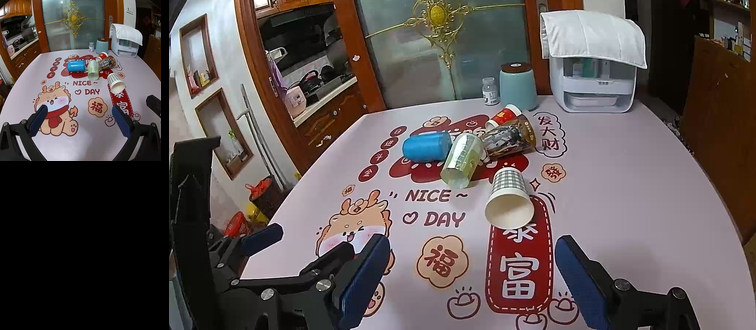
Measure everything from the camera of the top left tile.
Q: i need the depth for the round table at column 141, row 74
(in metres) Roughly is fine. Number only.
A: 0.42
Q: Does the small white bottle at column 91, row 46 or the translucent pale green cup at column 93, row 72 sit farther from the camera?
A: small white bottle
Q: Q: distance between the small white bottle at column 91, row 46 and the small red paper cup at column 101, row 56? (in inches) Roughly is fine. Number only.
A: 8
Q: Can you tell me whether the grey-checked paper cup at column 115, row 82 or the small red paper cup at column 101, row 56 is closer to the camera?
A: grey-checked paper cup
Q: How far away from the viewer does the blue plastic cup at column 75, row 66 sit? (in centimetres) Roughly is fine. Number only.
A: 42
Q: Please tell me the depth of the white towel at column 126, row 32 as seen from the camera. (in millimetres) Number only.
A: 411
